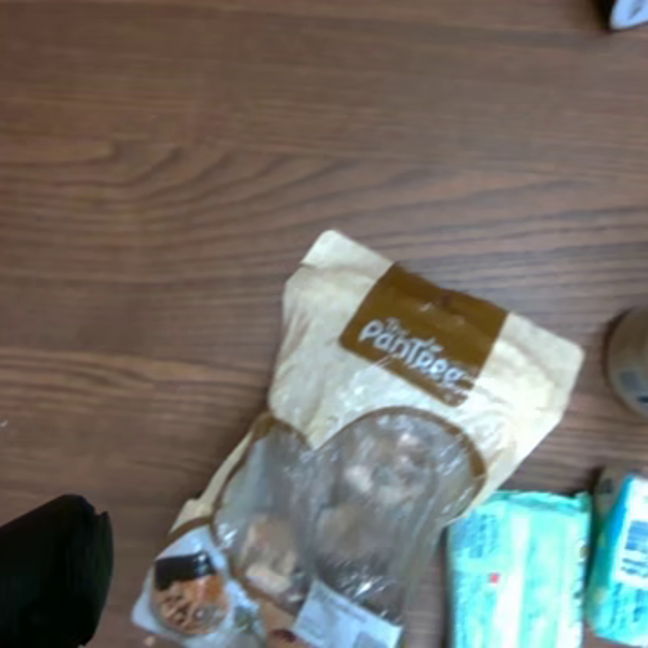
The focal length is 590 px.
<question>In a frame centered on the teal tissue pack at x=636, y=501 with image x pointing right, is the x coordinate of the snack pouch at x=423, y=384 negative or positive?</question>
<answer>negative</answer>
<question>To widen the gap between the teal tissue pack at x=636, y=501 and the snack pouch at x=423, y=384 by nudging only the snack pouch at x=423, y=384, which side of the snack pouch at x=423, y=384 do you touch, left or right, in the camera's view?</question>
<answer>right</answer>
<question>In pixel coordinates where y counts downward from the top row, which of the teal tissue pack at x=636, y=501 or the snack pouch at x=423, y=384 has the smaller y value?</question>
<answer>the snack pouch</answer>
